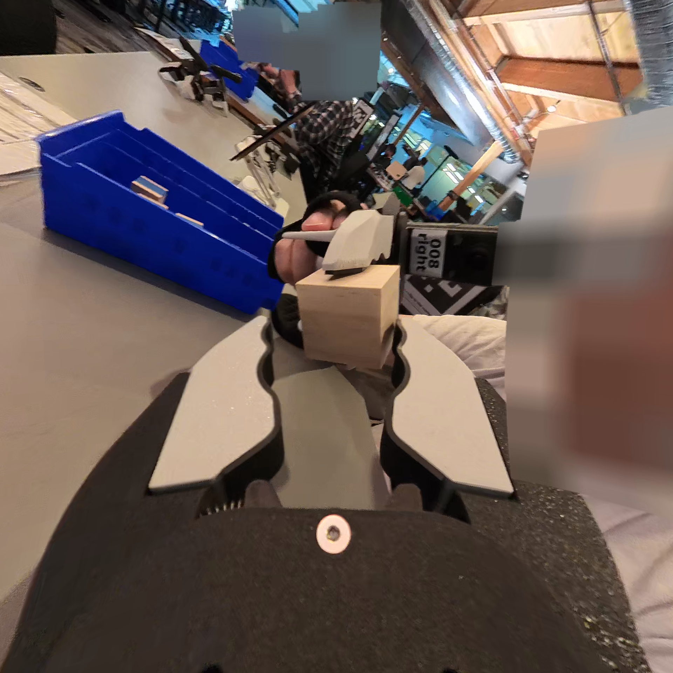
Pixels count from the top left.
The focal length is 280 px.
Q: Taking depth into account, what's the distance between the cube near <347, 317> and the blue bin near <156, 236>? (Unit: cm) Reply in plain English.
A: A straight line from the cube near <347, 317> to the blue bin near <156, 236> would be 34.2 centimetres long.
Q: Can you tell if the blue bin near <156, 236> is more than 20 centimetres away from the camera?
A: yes
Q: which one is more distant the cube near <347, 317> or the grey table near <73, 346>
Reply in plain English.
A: In terms of distance to the camera, between the cube near <347, 317> and the grey table near <73, 346> the larger belongs to the grey table.
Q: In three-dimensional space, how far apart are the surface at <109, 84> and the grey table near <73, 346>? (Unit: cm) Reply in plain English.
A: A string stretched from the surface at <109, 84> to the grey table near <73, 346> would measure 92.7 centimetres.
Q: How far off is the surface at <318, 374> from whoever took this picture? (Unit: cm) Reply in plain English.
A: The depth at the surface at <318, 374> is 47.3 centimetres.
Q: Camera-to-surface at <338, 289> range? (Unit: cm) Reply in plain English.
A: The depth of the surface at <338, 289> is 11.8 centimetres.
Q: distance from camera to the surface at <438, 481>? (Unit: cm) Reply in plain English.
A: The camera sees the surface at <438, 481> at a depth of 6.3 centimetres.
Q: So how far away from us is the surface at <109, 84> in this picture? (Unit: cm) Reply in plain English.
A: Along the camera's viewing axis, the surface at <109, 84> is 76.6 centimetres out.
